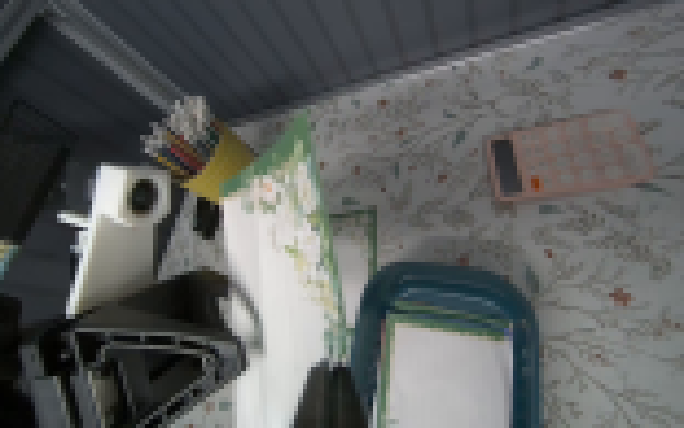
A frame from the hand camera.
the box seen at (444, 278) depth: 31.1cm
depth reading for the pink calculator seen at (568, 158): 33.3cm
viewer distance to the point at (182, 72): 63.7cm
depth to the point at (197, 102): 42.2cm
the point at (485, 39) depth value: 48.1cm
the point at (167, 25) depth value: 53.9cm
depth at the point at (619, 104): 34.3cm
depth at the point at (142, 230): 16.7cm
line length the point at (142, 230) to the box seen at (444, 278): 27.5cm
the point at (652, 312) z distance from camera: 26.6cm
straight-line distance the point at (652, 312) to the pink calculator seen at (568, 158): 15.8cm
